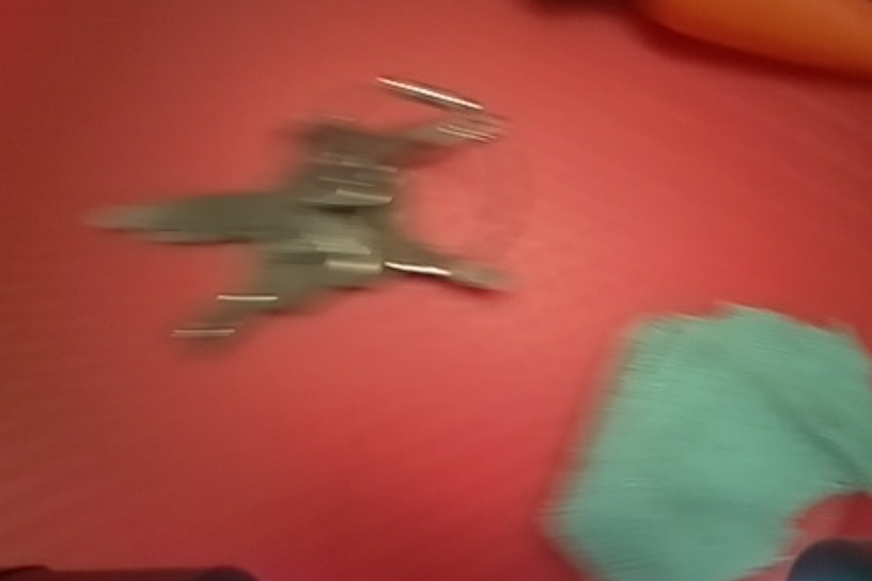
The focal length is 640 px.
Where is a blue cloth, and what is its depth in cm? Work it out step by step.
Pixel: (733, 453)
Edges: (681, 316), (796, 526)
Apparent size = √((796 − 681)² + (526 − 316)²) = 239 px
Physical size ≈ 7.4 cm
Distance = focal length × physical size / apparent size = 640 × 7.4 / 239 = 19.8 cm
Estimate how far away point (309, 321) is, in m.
0.183
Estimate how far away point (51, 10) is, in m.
0.166
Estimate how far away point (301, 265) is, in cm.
18.0
